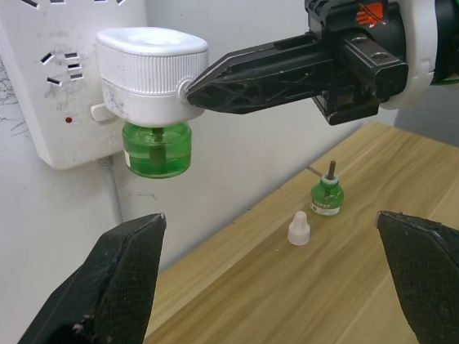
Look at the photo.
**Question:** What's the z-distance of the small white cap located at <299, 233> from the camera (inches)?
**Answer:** About 15.6 inches

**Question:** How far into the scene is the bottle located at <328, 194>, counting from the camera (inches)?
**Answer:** About 16.6 inches

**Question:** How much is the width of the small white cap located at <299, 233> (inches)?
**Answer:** About 1.0 inches

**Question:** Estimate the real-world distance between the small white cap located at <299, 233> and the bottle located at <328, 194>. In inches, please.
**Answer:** About 2.7 inches

